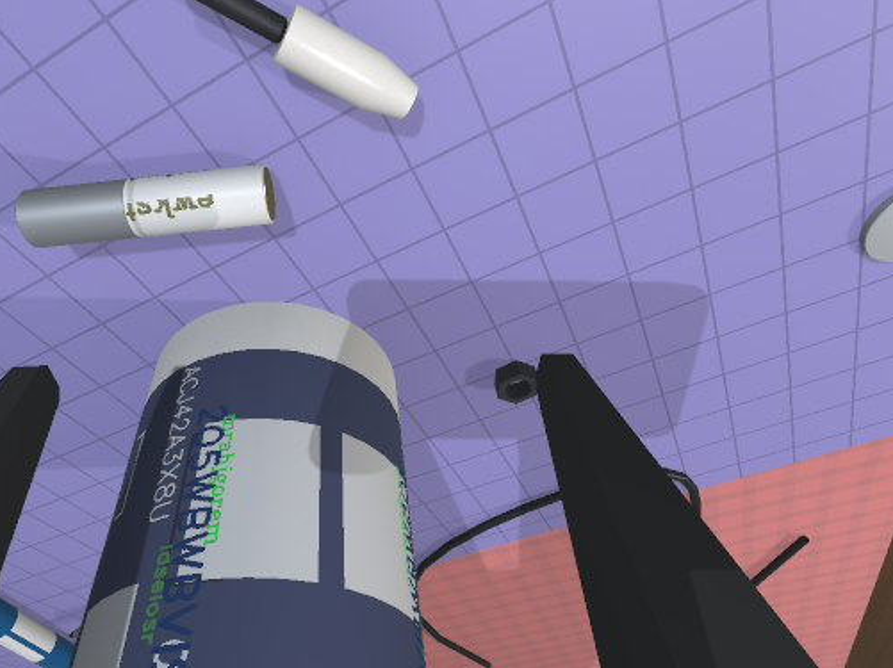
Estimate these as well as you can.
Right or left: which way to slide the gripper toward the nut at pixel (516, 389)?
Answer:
I'm going with right.
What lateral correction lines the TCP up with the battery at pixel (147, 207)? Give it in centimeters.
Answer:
From here, 3 centimeters to the left.
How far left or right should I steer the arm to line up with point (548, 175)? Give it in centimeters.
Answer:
Roughly 5 centimeters to the right for point (548, 175).
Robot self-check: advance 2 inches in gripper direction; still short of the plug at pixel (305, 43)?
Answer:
no
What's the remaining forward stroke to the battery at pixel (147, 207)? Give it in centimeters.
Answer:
I'd say 3 centimeters.
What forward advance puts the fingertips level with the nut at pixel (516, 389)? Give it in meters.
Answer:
0.04 meters ahead.
